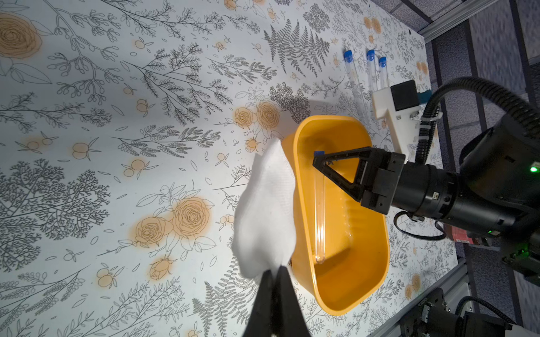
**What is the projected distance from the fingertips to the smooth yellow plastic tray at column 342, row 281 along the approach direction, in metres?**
The smooth yellow plastic tray at column 342, row 281 is 0.125 metres ahead.

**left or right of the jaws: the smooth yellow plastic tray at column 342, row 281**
Right, no doubt.

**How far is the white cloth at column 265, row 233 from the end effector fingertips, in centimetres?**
It's 2.0 centimetres.

